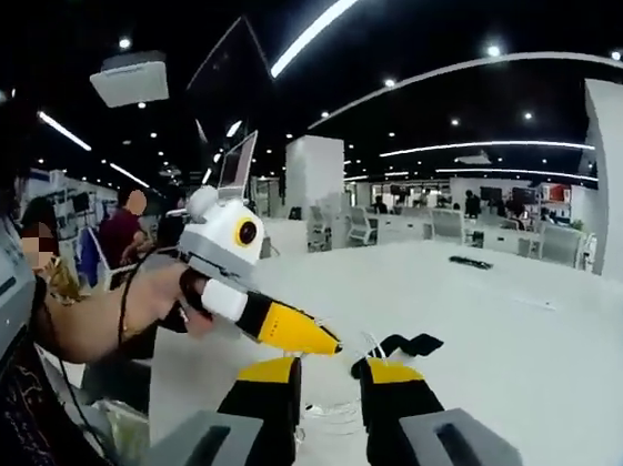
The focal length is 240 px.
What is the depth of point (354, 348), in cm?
26.8
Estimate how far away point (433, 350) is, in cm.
25.3
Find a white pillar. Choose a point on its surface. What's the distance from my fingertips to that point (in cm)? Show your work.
Where the fingertips would meet: pixel (349, 354), depth ~ 12.8 cm
White pillar: pixel (313, 159), depth ~ 443.8 cm
Ahead = object depth - fingertip depth = 443.8 - 12.8 = 431.0 cm
Right of the fingertips ~ -33.5 cm
Down from the fingertips ~ -205.5 cm
Total distance = sqrt(ahead**2 + right**2 + down**2) = sqrt(431.0**2 + (-33.5)**2 + (-205.5)**2) = 478.7 cm
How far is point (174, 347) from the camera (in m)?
0.232
